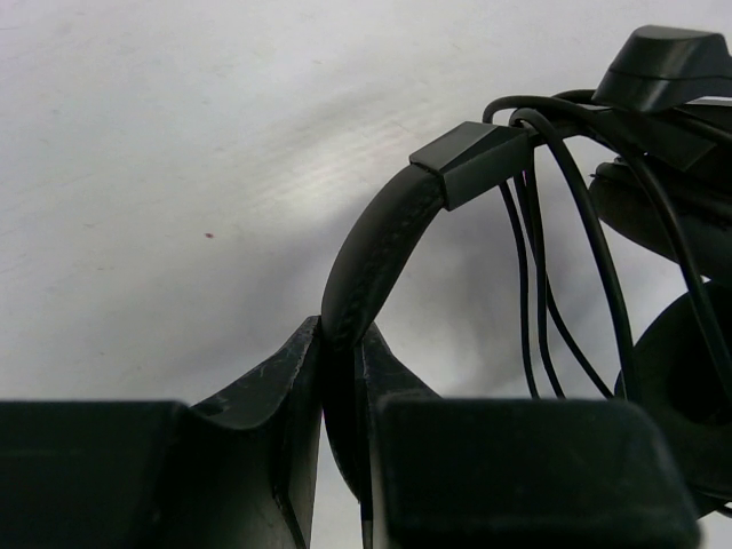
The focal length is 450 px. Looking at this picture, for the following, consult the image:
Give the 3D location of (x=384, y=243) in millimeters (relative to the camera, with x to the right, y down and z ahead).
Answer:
(7, -9, 114)

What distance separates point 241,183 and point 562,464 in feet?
0.679

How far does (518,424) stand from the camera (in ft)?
0.114

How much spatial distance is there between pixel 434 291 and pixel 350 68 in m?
0.120

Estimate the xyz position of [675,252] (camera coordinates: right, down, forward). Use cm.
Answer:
(8.9, -0.7, 12.4)

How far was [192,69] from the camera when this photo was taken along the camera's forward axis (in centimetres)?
20.8

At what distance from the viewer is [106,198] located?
209 millimetres

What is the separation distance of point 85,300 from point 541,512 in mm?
231

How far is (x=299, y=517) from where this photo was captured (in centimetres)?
8.9

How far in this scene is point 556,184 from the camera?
24.4 centimetres

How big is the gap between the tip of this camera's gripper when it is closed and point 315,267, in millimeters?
83

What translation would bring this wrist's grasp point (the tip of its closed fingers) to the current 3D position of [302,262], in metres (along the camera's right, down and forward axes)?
(-0.022, -0.025, 0.077)

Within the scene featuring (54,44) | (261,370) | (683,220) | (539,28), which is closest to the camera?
(261,370)

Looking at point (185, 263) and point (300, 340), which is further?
point (185, 263)

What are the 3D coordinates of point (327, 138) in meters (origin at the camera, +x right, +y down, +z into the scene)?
(-0.015, -0.069, 0.222)

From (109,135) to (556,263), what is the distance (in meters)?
0.237

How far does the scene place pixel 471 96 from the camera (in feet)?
0.758

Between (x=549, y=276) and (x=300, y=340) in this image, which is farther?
(x=549, y=276)

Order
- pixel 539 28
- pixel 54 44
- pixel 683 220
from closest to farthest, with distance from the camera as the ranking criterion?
pixel 683 220 → pixel 54 44 → pixel 539 28

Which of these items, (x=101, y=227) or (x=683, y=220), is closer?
(x=683, y=220)

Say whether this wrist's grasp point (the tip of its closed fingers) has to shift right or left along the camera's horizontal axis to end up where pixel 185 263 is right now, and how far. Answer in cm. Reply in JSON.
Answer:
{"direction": "left", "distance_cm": 7.8}

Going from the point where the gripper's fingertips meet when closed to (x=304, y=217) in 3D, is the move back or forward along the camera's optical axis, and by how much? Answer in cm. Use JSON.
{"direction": "forward", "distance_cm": 7.5}

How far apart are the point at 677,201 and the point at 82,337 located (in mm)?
244

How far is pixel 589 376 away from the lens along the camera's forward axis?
0.846 ft

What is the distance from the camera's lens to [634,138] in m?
0.120

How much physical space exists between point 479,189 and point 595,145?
17.1 centimetres

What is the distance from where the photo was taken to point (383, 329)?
23.7 cm
